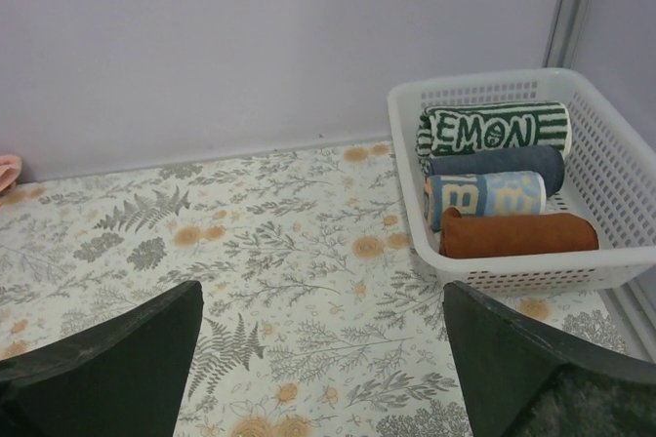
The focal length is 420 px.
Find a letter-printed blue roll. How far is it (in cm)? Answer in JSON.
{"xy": [482, 193], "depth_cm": 48.5}
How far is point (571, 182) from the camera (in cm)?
56.0
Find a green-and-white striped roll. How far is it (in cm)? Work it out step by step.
Pixel: (492, 127)
Edge pixels: (416, 138), (571, 124)
Size in the image = √((571 − 416)² + (138 − 124)²) = 156 px
Actual size ≈ 19.7 cm
Depth = focal length × actual size ÷ size in the image = 420 × 19.7 ÷ 156 = 53.0 cm
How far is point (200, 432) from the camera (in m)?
0.414
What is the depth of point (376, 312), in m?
0.479
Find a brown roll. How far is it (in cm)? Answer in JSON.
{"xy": [516, 234], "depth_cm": 42.7}
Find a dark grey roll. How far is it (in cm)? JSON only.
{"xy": [497, 161], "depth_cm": 52.8}
